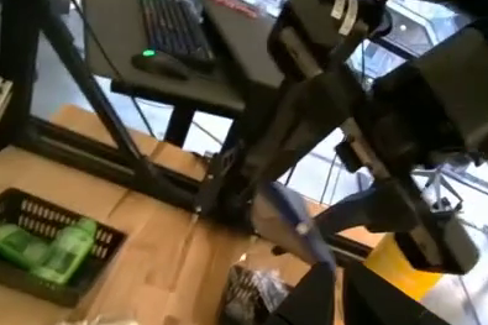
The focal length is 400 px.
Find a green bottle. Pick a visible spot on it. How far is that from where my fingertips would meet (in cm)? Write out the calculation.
Where the fingertips would meet: at (343, 275), depth ≈ 10.9 cm
Green bottle: at (69, 247), depth ≈ 47.0 cm
Ahead = object depth − fingertip depth = 47.0 − 10.9 = 36.1 cm
Right of the fingertips ≈ -28.8 cm
Down from the fingertips ≈ 3.0 cm
Total distance = √(ahead² + right² + down²) = √(36.1² + (-28.8)² + 3.0²) = 46.3 cm
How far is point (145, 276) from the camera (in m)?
0.554
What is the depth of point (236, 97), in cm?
99.8
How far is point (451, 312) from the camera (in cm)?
240.4
